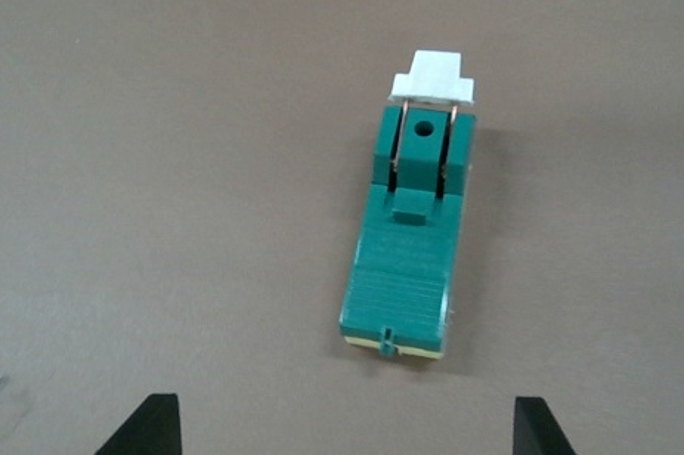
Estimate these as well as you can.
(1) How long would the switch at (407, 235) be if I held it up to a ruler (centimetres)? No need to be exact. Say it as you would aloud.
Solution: Fourteen centimetres.
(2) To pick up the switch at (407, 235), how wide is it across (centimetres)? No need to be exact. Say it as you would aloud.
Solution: Four centimetres.
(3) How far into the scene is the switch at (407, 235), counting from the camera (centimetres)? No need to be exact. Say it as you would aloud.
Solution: Twenty-five centimetres.
